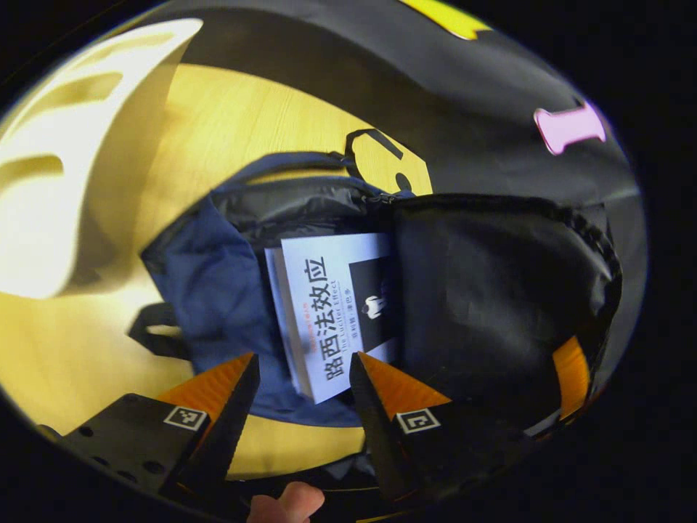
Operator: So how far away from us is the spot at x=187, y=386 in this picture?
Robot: 76 mm
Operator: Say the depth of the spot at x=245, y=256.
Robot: 199 mm
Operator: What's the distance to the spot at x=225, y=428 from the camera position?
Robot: 58 mm
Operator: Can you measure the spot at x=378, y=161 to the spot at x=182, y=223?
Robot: 383 mm
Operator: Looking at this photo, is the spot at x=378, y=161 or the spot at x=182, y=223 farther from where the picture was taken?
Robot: the spot at x=378, y=161
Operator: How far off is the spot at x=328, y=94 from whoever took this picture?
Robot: 333 mm
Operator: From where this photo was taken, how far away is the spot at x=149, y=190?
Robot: 167 mm
